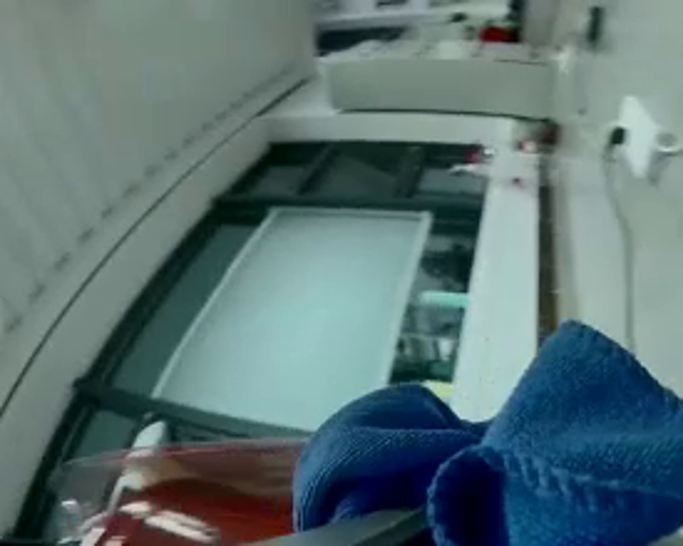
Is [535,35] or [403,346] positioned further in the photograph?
[535,35]

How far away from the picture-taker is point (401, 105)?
288.1 cm

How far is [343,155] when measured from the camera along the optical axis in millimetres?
3263

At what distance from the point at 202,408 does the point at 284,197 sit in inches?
59.97

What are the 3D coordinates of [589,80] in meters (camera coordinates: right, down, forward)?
(0.816, -0.736, 1.093)

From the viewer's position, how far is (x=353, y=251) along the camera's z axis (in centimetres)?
238.1

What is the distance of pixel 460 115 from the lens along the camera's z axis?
271.9 centimetres

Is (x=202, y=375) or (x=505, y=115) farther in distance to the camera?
(x=505, y=115)

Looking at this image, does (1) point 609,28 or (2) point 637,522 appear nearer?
(2) point 637,522

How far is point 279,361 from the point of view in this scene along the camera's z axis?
1933 millimetres

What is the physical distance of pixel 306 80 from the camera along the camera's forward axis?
4.162 m

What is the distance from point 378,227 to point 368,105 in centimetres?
114.6

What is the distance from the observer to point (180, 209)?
9.284 ft

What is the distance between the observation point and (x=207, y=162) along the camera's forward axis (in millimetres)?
3019

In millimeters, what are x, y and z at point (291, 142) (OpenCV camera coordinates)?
(-474, -1154, 3515)

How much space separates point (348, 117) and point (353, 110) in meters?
0.072

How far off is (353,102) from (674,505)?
10.808 feet

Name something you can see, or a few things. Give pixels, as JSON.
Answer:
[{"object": "cloth", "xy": [550, 445]}]
